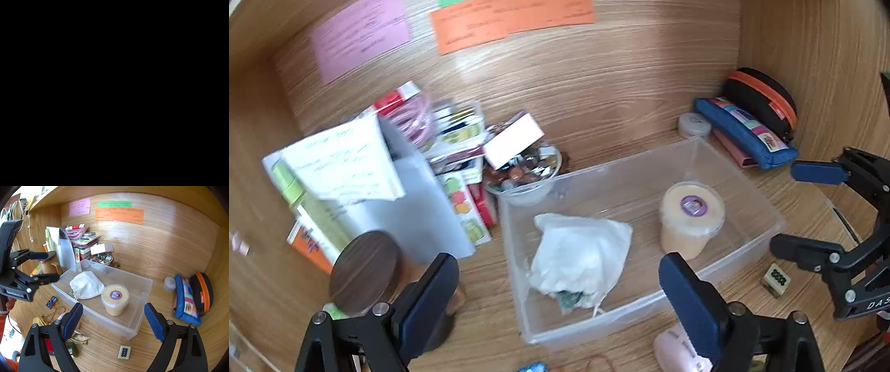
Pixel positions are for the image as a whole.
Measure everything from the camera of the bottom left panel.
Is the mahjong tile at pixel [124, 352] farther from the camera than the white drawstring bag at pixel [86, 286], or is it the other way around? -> white drawstring bag
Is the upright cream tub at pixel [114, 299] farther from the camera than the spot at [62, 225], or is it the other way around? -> spot at [62, 225]
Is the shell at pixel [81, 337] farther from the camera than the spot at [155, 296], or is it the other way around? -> spot at [155, 296]
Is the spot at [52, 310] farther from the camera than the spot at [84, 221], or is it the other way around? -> spot at [84, 221]
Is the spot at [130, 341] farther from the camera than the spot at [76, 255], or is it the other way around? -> spot at [76, 255]
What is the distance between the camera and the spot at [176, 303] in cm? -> 23.8
